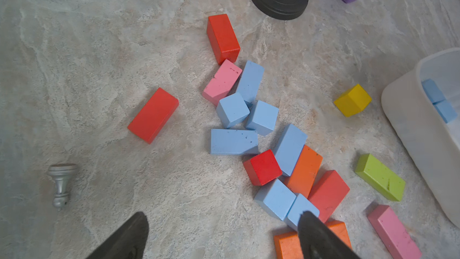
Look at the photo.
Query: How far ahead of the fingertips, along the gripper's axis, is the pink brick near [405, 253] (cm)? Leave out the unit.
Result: 6.2
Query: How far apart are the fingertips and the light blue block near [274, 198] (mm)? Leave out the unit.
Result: 116
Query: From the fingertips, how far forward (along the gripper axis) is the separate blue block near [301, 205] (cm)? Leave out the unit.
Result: 7.2
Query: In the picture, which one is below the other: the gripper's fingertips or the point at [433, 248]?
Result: the point at [433, 248]
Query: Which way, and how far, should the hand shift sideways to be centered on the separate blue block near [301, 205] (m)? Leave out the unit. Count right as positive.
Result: +0.083
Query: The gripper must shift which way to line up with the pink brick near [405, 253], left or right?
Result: right
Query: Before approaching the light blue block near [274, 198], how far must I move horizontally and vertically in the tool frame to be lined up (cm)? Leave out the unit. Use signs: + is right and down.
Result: (+5.3, +7.4)
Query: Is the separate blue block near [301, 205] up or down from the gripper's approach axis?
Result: down
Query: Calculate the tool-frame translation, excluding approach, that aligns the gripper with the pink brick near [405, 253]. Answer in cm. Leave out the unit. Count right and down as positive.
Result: (+21.7, +14.9)
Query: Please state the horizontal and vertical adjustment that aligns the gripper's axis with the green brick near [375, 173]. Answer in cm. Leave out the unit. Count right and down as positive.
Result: (+19.8, +8.7)
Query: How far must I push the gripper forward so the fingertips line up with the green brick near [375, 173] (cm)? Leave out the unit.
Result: 11.9
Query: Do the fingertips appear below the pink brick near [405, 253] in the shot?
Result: no
